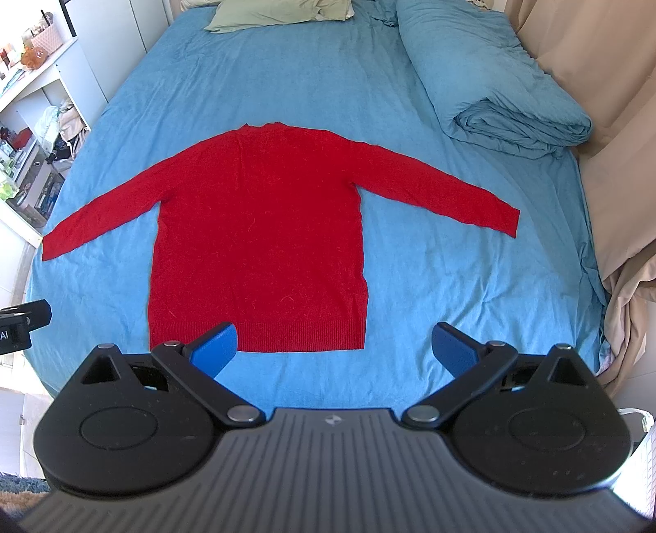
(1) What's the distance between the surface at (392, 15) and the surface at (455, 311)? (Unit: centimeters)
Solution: 140.2 cm
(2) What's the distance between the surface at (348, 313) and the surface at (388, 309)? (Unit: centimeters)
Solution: 7.9 cm
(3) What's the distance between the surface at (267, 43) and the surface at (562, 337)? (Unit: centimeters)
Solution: 145.8 cm
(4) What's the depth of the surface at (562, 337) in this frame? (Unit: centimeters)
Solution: 56.1 cm
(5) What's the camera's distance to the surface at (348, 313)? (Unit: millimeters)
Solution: 570 mm
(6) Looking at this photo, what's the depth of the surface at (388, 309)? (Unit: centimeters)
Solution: 58.2 cm
